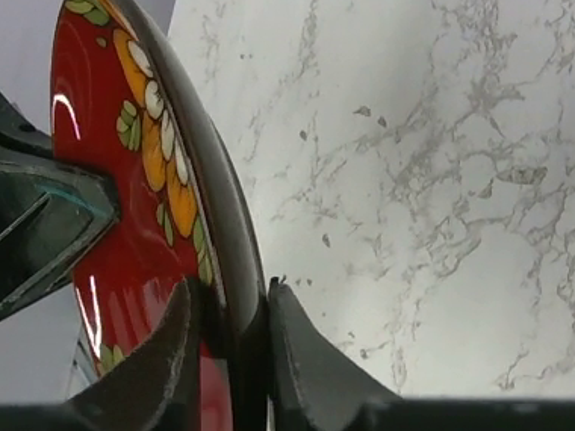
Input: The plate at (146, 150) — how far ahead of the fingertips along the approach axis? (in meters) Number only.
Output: 0.04
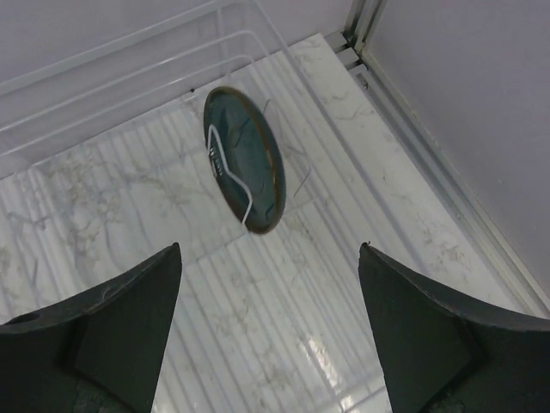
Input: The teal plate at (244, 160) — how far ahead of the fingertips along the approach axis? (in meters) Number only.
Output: 0.14
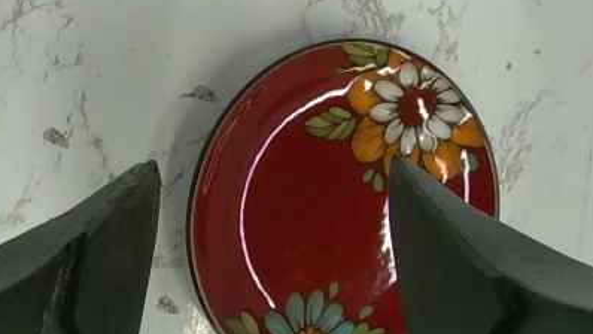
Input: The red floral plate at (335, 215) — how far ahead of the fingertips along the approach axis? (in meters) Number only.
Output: 0.05
